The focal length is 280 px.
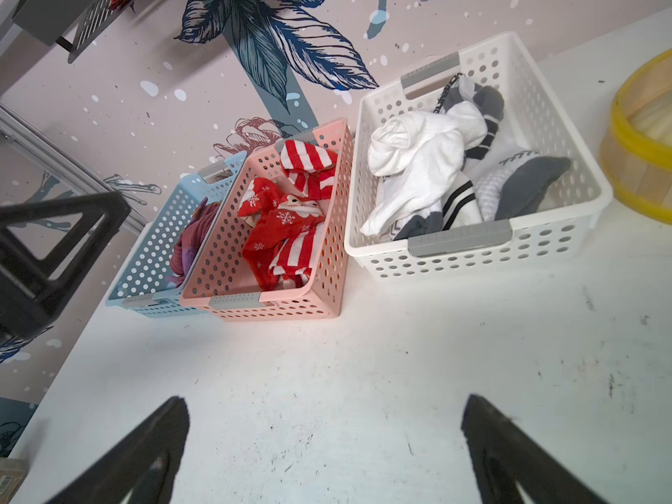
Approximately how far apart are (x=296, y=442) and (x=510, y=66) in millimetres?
503

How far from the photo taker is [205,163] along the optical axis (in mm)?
679

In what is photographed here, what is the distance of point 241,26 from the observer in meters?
0.473

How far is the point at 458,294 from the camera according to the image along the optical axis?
0.301m

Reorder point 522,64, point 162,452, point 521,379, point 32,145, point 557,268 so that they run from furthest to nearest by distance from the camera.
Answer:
1. point 32,145
2. point 522,64
3. point 557,268
4. point 521,379
5. point 162,452

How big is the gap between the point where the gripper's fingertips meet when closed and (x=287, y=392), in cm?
25.3

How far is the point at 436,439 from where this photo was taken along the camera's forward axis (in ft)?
0.794

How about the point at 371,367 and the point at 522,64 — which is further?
the point at 522,64

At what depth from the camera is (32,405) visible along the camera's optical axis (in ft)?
1.873

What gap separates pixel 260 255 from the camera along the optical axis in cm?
43.1

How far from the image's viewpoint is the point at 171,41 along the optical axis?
494mm

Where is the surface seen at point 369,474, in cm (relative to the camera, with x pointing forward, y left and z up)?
(24.8, -2.8, -18.0)

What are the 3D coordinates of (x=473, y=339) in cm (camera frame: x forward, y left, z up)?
(27.2, -12.8, -7.6)

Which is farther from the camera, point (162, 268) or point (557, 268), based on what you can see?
point (162, 268)

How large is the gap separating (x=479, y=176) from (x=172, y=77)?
584 millimetres

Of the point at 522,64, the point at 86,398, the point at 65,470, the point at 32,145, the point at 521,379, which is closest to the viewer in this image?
the point at 521,379

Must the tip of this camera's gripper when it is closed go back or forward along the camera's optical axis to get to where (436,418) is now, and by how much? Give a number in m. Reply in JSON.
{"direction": "forward", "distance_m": 0.155}

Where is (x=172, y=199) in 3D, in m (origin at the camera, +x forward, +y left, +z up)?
(0.596, 0.357, 0.107)

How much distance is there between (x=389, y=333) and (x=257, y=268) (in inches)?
8.55

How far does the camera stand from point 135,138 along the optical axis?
640 millimetres

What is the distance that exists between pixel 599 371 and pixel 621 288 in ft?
0.233

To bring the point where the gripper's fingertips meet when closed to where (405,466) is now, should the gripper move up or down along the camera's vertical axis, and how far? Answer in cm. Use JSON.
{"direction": "down", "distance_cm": 11.8}

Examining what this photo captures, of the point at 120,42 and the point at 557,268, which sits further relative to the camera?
the point at 120,42

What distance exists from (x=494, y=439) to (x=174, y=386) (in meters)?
0.446

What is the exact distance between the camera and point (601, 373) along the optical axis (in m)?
0.223

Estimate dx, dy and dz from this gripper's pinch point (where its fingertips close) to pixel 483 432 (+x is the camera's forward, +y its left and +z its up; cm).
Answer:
(-1.2, -4.6, 0.1)

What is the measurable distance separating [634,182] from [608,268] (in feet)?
0.243
